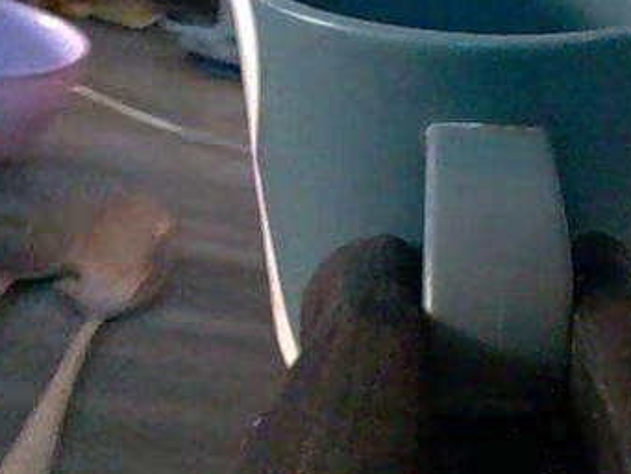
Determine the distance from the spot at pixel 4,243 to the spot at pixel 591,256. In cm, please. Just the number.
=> 28.5
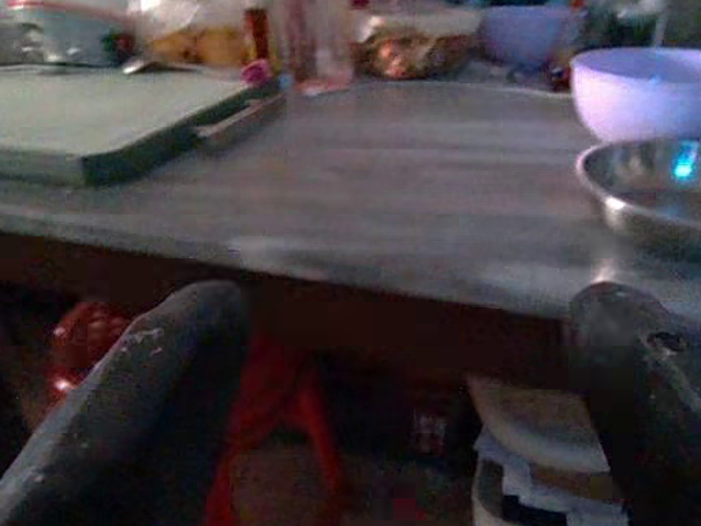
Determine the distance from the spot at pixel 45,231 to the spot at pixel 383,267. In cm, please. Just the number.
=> 21.6
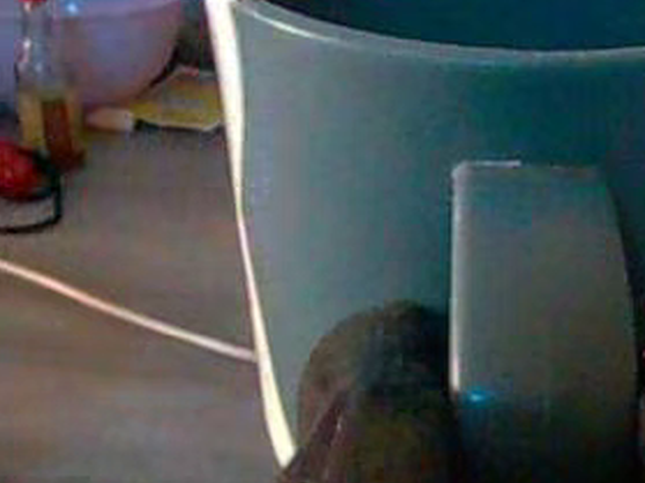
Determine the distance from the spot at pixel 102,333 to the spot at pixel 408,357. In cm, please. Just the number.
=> 29.4
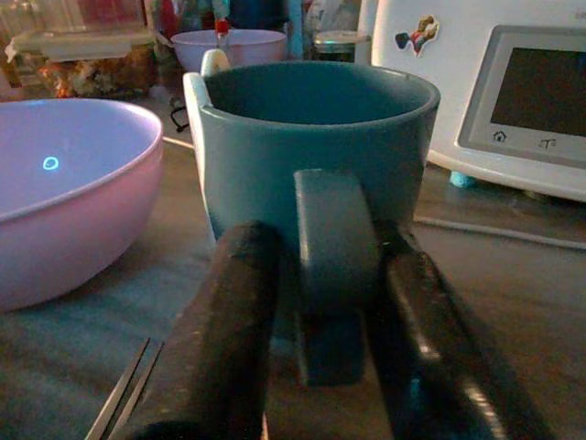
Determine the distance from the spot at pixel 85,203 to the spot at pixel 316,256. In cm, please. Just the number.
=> 10.4
